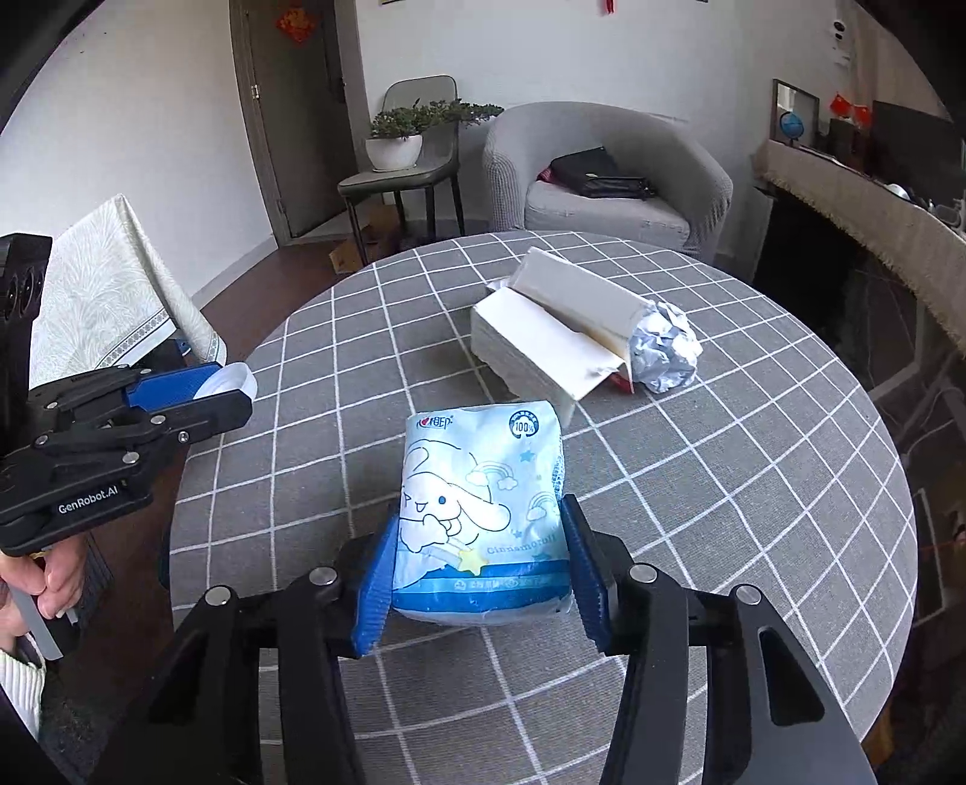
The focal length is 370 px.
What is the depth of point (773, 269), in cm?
102.8
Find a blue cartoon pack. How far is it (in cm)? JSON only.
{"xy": [481, 549], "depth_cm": 9.6}
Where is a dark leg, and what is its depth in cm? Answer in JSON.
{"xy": [457, 197], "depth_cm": 141.5}
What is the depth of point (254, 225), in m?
1.75
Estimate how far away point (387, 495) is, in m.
0.16
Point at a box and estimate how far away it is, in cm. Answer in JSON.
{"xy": [555, 331], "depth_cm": 16.7}
